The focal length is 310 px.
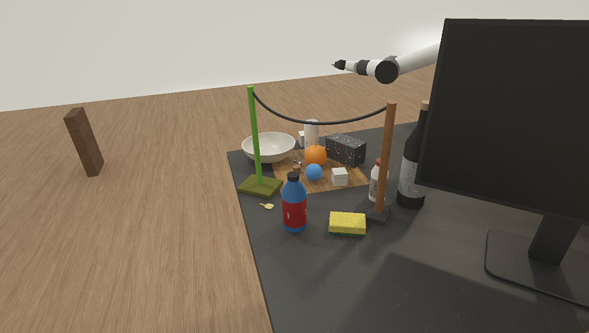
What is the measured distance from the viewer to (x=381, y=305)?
0.626 m

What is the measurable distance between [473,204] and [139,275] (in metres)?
1.752

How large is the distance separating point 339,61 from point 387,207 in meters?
0.530

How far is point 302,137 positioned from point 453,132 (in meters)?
0.651

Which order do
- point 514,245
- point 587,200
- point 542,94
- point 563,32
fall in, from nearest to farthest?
point 563,32
point 542,94
point 587,200
point 514,245

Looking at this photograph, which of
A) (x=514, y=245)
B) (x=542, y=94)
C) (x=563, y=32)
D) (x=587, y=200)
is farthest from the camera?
(x=514, y=245)

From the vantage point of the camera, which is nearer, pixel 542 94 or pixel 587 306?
pixel 542 94

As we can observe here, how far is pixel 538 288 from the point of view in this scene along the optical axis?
2.088ft

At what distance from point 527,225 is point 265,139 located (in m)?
0.876

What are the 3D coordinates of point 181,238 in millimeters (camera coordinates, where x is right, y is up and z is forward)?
(-743, -473, 2069)

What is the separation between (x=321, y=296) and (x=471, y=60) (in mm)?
546

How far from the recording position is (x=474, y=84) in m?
0.602

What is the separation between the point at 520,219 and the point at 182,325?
1.483m

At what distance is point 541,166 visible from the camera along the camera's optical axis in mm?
606

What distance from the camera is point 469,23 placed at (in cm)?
56.4

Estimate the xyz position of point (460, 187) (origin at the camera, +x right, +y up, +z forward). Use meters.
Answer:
(0.373, -0.048, 0.705)

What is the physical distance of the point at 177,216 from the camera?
7.439 ft

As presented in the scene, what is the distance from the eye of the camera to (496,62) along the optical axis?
569 millimetres

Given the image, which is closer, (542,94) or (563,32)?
(563,32)

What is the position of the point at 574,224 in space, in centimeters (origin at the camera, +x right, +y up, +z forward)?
(56.2, -11.6, 63.1)

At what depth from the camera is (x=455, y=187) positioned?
0.711 metres

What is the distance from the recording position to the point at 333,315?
24.07 inches
